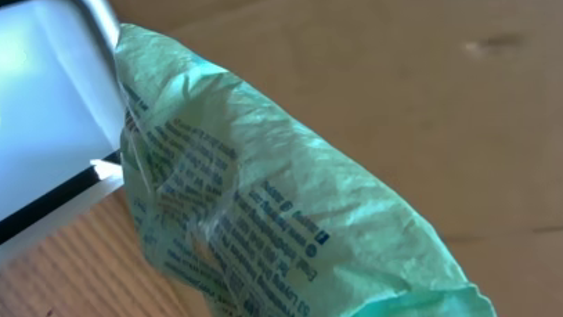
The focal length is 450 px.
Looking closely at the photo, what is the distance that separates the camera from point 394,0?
178 millimetres

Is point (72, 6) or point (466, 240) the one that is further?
point (466, 240)

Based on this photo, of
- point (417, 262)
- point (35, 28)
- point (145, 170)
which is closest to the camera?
point (417, 262)

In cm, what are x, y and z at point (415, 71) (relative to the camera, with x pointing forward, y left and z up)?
(18.9, -5.8, 3.7)

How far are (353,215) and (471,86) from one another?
13.8 centimetres

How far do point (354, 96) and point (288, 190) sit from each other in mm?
138

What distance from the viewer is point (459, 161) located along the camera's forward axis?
7.93 inches

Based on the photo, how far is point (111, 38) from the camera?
6.91 inches

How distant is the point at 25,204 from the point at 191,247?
0.095 meters

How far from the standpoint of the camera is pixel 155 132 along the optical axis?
96mm

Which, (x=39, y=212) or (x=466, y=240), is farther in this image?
(x=466, y=240)

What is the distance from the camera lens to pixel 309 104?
0.214 m

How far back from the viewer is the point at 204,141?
8.8 centimetres

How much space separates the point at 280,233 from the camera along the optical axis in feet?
0.237

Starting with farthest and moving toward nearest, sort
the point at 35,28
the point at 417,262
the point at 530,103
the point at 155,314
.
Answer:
the point at 155,314, the point at 530,103, the point at 35,28, the point at 417,262

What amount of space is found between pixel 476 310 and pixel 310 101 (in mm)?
156

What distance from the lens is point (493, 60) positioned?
0.575 feet

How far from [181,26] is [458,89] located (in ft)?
0.430

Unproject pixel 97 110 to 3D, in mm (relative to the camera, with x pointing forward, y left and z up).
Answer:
(172, 69, 18)

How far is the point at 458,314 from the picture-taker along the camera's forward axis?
0.066 m

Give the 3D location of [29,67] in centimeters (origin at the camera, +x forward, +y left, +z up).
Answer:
(15.6, 8.5, 3.1)

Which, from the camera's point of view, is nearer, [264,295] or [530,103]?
[264,295]

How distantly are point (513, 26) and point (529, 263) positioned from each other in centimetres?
11.8
